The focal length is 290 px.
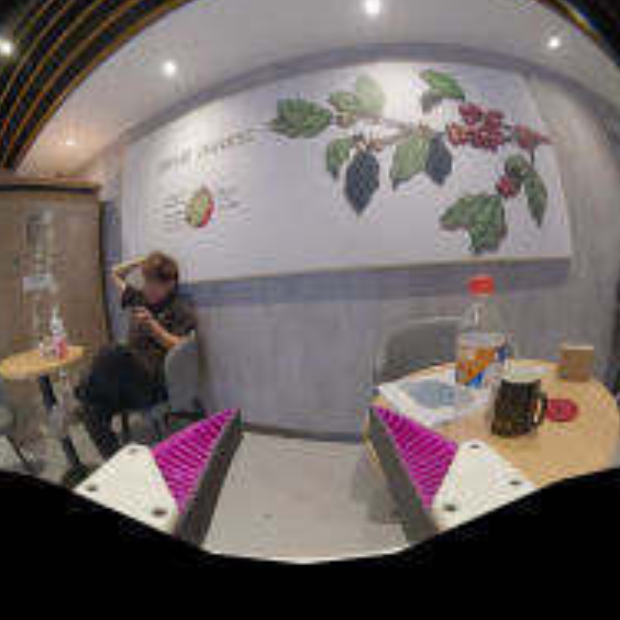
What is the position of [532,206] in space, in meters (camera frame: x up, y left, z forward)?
(0.535, -1.183, 1.097)

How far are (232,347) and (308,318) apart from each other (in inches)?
21.20

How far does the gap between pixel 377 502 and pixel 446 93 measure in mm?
2122

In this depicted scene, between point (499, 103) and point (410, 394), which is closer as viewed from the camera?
point (410, 394)

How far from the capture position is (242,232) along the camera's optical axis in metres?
1.545

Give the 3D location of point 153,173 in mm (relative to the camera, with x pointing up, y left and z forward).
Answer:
(961, 1103, 1648)

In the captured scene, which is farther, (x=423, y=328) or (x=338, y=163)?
(x=338, y=163)

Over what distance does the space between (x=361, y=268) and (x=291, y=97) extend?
1.081 metres

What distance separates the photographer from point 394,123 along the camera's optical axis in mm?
1224

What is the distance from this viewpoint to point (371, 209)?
1345mm

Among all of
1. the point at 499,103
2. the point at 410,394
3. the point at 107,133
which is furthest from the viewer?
the point at 107,133

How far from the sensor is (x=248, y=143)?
1.442 m

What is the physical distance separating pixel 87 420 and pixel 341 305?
1400mm

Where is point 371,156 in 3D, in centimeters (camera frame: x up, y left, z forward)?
(77.3, -31.3, 129.2)

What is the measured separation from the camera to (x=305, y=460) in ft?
4.934

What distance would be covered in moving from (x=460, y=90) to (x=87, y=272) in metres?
2.761

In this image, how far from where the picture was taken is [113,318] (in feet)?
6.451

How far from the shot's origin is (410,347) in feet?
3.965

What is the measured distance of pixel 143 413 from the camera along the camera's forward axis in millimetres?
1259

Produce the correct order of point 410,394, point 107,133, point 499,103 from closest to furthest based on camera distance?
point 410,394, point 499,103, point 107,133

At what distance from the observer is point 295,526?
0.988m

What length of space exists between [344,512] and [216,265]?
148.8 cm

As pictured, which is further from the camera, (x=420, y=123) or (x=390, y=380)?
(x=420, y=123)
